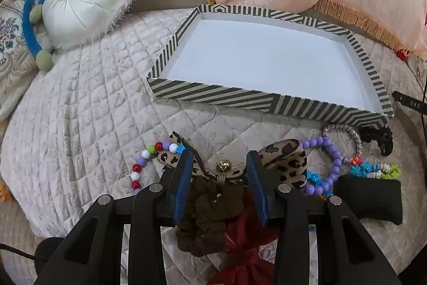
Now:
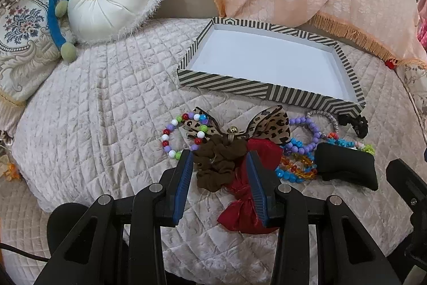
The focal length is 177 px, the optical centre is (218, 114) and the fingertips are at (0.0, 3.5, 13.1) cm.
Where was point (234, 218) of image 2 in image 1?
[228, 283]
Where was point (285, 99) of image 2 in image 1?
[296, 113]
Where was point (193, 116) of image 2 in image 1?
[168, 146]
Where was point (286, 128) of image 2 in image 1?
[302, 170]
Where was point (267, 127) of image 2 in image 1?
[274, 166]
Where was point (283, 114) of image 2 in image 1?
[299, 153]
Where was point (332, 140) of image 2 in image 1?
[356, 169]
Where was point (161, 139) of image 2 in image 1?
[131, 176]
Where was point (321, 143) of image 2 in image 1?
[343, 176]
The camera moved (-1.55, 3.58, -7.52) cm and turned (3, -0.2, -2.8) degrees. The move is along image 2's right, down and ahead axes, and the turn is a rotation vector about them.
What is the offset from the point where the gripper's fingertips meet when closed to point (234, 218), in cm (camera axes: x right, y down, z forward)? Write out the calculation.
In image 1: (228, 283)
Lens distortion: too large to triangulate
Depth ≈ 15.8 cm
Right of the camera ≈ 1.6 cm
Down from the camera ≈ 10.7 cm
Offset = (right, down, depth) − fingertips = (1.6, 10.7, 15.8) − (0.0, 3.5, 13.1) = (1.6, 7.2, 2.7) cm
Between the fingers? no
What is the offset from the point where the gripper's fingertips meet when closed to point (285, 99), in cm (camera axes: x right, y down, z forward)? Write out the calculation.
In image 1: (296, 113)
Lens distortion: small
With the camera's turn undone = (296, 113) rotated by (-3, 0.2, 2.8) degrees = (297, 126)
Shift in y = 126 − 99 = 27 px
Pixels from centre = 126 − 114 = 12 px
Depth = (focal length × move down − pixels from centre × move ahead) / shift = (177 × 3.58 − 12 × (-7.52)) / 27 = (633.66 − (-90.24)) / 27 = 723.9 / 27 = 26.8 cm
Right of the camera ≈ 10.7 cm
Down from the camera ≈ -2.3 cm
Offset = (right, down, depth) − fingertips = (10.7, -2.3, 26.8) − (0.0, 3.5, 13.1) = (10.7, -5.8, 13.7) cm
Between the fingers? no
